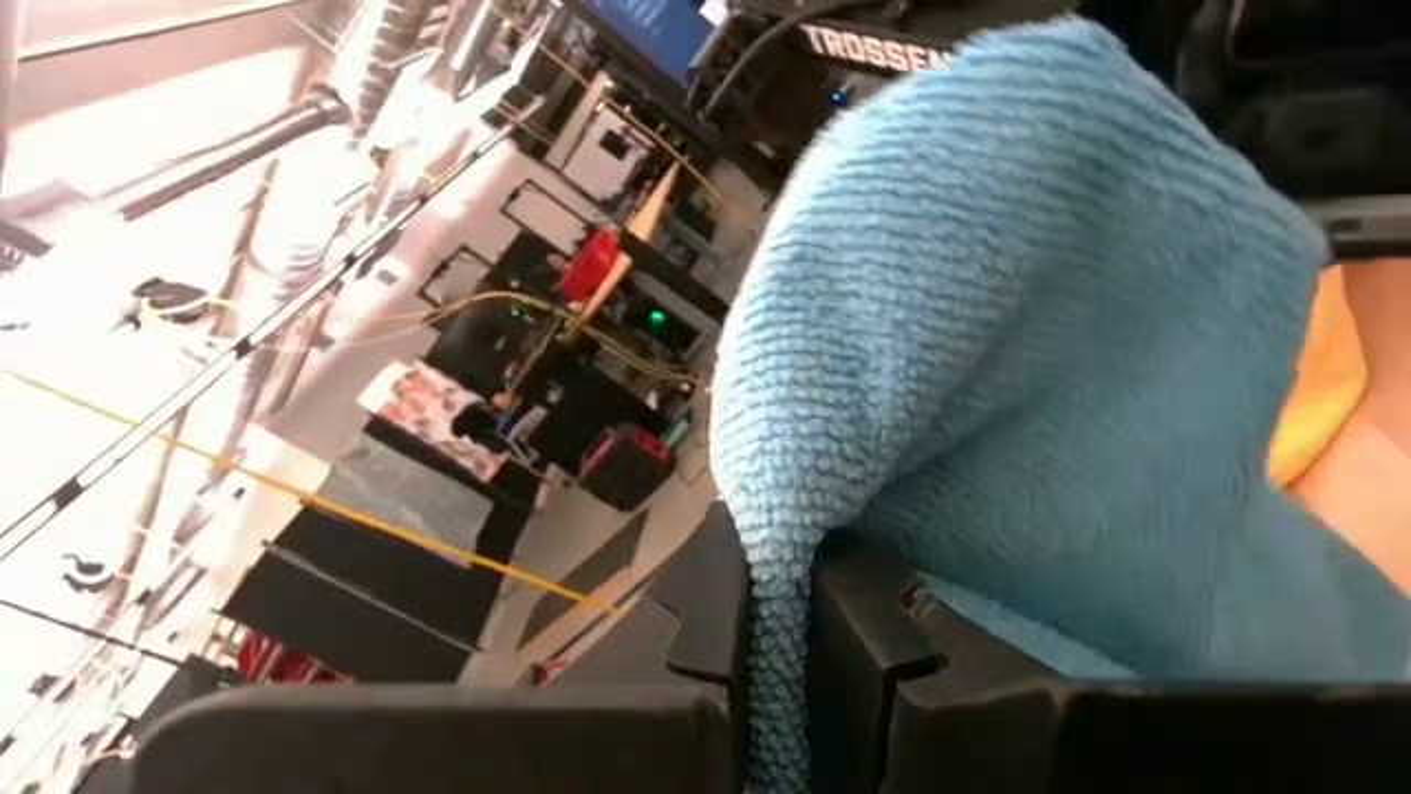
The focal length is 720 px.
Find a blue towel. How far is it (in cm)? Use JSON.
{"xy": [1010, 340], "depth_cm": 8.9}
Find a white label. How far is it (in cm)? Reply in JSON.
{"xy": [894, 56], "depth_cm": 35.3}
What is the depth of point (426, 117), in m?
5.075
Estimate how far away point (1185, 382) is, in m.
0.095
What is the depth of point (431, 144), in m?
5.150
